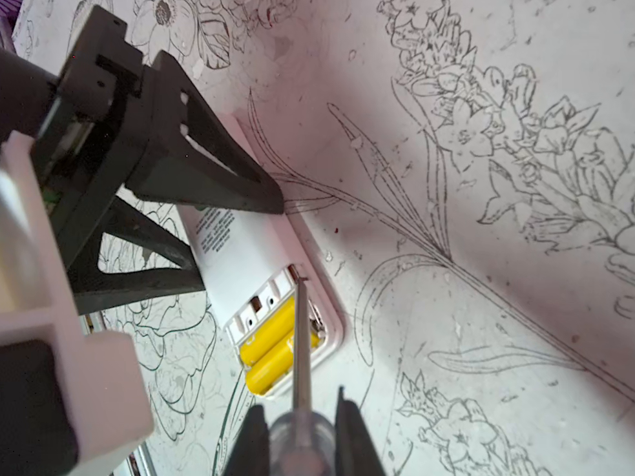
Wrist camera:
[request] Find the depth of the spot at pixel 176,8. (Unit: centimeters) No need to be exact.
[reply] The distance between the lens and the spot at pixel 176,8 is 27 centimeters.
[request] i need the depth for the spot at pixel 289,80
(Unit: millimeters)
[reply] The camera sees the spot at pixel 289,80 at a depth of 207 millimeters.
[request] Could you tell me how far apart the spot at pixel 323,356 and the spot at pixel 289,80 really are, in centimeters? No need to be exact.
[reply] The distance from the spot at pixel 323,356 to the spot at pixel 289,80 is 12 centimeters.
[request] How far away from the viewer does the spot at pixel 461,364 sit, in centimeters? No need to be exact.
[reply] From the lens, the spot at pixel 461,364 is about 15 centimeters away.
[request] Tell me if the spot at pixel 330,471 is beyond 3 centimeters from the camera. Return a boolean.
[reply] True
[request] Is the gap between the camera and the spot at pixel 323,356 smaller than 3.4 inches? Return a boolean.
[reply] False
